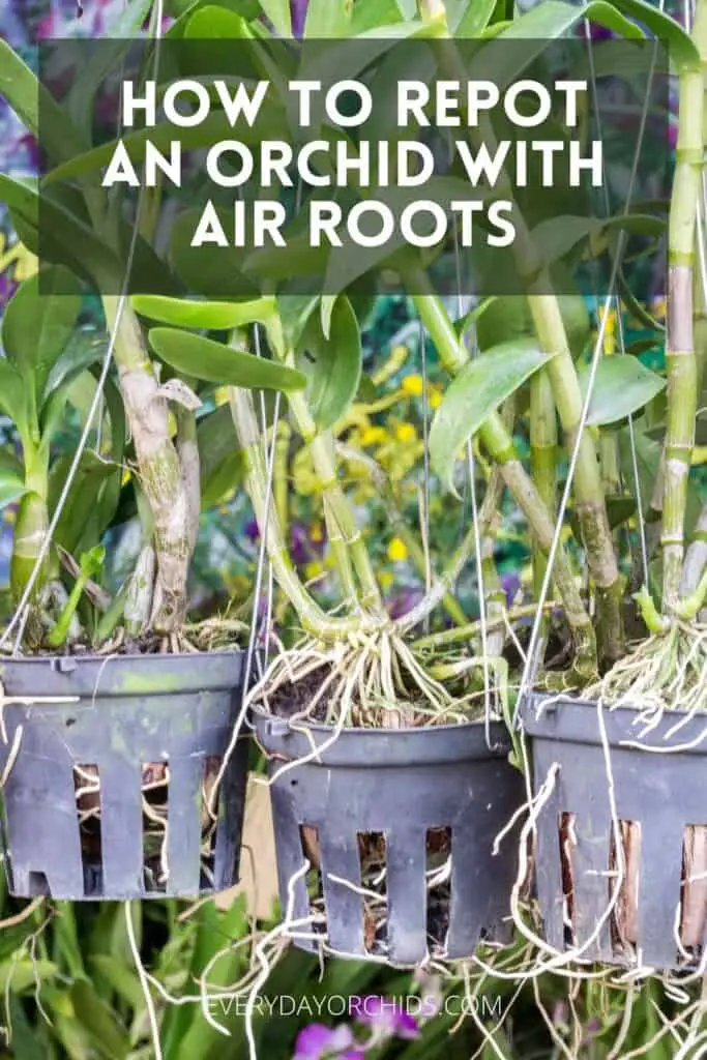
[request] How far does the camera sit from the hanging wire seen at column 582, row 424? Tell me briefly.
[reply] Approximately 0.748 metres.
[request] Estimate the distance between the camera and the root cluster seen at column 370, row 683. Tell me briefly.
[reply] Roughly 0.776 metres from the viewpoint.
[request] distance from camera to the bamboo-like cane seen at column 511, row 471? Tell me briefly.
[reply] Close to 0.766 metres.
